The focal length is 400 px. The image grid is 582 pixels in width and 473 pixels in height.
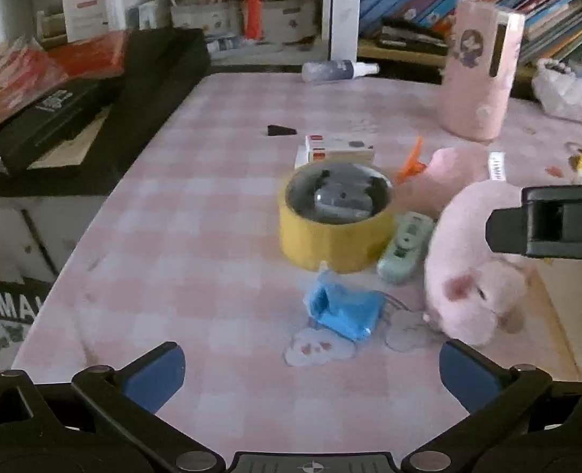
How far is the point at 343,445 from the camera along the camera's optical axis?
186 millimetres

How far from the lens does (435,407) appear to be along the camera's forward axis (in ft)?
0.65

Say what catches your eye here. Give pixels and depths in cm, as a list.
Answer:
- smaller pink plush (447, 171): 29.8 cm
- blue mask (346, 309): 22.7 cm
- spray bottle (340, 71): 54.7 cm
- small white box (340, 149): 32.4 cm
- pink checked table (184, 211): 33.2 cm
- pink plush pig (472, 269): 20.9 cm

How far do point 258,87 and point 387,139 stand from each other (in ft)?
0.72

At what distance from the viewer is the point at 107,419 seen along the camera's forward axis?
71 millimetres

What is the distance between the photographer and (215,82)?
570 millimetres

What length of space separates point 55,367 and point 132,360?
56mm

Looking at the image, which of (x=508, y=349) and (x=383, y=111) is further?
(x=383, y=111)

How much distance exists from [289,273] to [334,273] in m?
0.03

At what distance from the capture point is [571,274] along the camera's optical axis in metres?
0.27

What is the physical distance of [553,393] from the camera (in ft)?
0.24

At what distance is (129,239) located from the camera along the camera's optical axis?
308mm

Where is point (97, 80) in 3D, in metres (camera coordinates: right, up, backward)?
(-0.245, 0.195, -0.433)

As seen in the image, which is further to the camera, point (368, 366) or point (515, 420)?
point (368, 366)

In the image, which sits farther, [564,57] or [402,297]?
[564,57]

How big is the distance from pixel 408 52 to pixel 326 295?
0.50 m

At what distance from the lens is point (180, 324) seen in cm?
24.6

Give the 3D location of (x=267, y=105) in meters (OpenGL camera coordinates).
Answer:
(-0.031, 0.169, -0.496)
